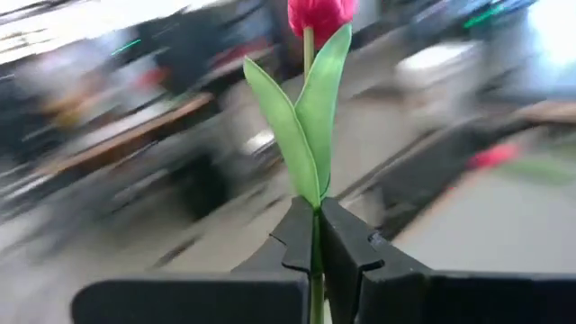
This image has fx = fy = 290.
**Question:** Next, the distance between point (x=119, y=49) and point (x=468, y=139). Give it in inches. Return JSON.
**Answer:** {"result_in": 109.2}

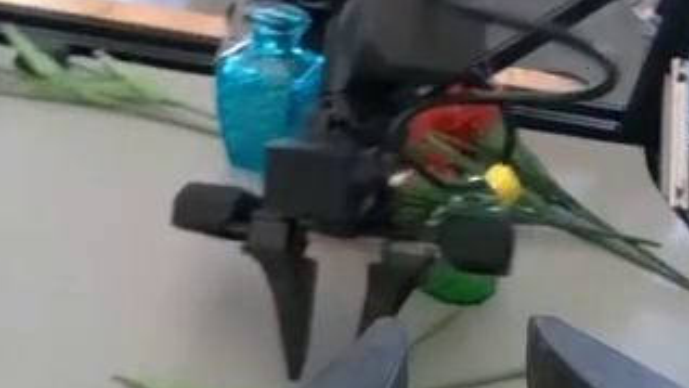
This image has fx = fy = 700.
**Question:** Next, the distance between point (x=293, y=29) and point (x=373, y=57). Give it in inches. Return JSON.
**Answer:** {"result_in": 8.8}

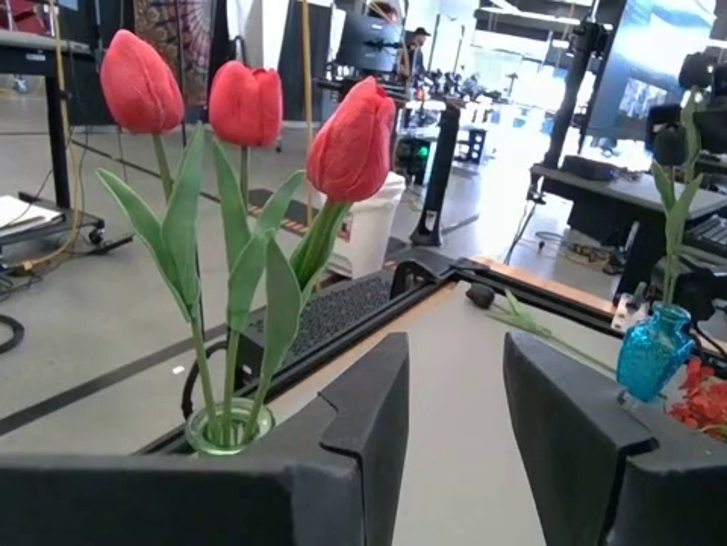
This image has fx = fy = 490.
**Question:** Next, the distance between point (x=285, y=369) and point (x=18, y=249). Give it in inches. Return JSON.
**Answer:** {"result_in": 100.7}

